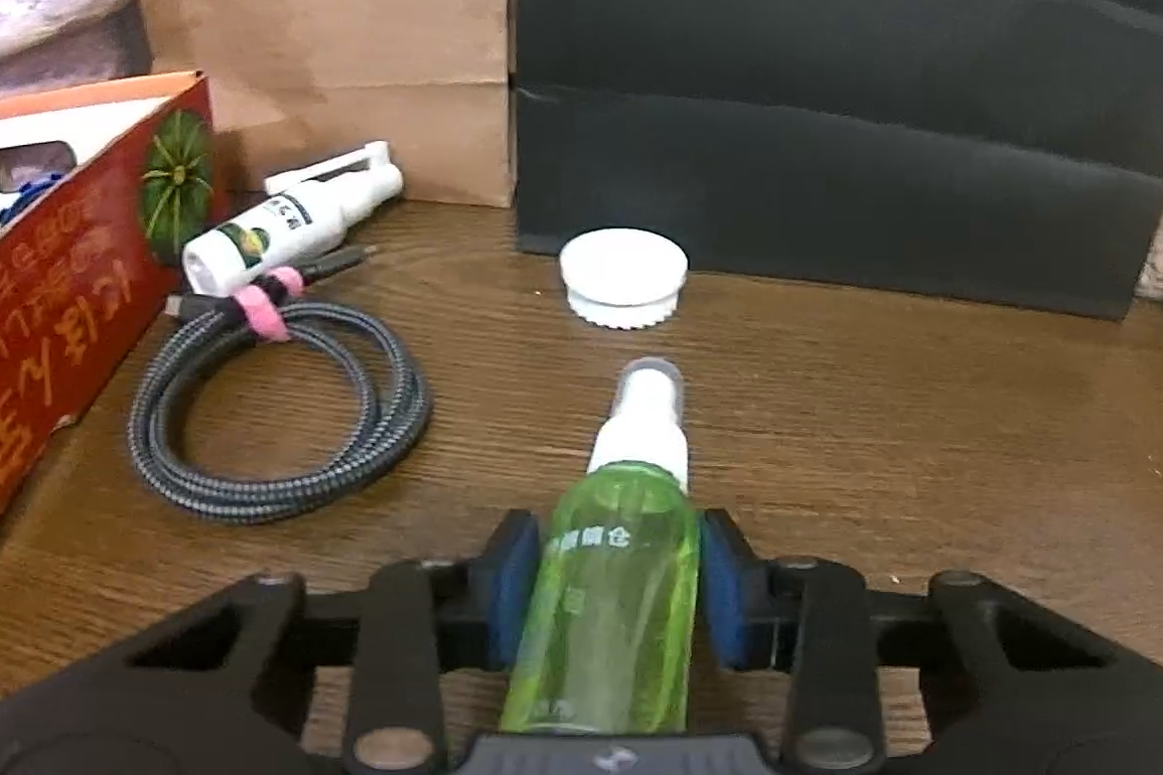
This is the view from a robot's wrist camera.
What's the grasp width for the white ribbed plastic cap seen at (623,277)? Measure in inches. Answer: 1.6 inches
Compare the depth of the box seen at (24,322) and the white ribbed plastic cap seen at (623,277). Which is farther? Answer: the white ribbed plastic cap
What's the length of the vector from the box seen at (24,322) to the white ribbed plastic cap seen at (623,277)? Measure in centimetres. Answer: 19.2 centimetres
